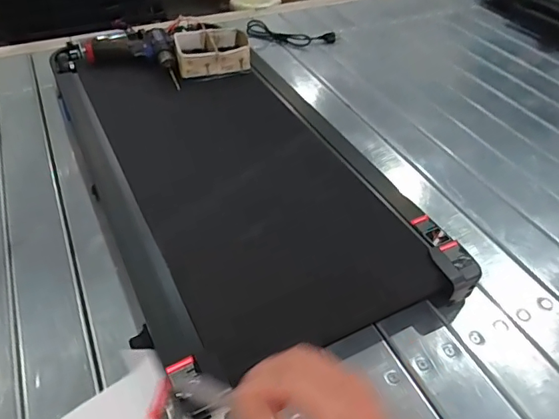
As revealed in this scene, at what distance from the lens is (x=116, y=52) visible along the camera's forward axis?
116.3cm

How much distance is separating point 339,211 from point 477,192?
1.353ft

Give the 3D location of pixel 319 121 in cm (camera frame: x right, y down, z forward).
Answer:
(8.7, -19.2, 101.2)

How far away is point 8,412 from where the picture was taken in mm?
612

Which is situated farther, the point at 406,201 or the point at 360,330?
the point at 406,201

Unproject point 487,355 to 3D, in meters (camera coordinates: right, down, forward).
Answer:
(0.313, 0.220, 0.703)

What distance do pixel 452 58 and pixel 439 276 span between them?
110.7cm

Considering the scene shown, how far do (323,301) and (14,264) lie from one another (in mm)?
542

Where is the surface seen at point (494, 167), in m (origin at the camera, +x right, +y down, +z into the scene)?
(0.492, -0.096, 1.072)

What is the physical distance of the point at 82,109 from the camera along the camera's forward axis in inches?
39.60

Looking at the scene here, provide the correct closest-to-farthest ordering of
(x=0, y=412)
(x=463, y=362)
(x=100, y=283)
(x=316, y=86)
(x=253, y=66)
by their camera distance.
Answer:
(x=0, y=412)
(x=463, y=362)
(x=100, y=283)
(x=253, y=66)
(x=316, y=86)

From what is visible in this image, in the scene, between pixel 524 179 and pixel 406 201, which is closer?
pixel 406 201

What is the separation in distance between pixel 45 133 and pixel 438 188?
91.5 cm

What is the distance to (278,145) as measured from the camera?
32.39 inches

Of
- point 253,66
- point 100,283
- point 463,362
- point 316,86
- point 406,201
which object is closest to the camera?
point 463,362

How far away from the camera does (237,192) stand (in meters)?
0.788

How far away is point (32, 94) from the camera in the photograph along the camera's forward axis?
4.042 feet

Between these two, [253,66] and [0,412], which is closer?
[0,412]

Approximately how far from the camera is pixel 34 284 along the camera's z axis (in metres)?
0.776

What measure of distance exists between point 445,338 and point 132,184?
56.0cm

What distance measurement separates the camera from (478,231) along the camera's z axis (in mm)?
893

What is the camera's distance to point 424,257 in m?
0.743

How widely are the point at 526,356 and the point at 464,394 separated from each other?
0.378 ft
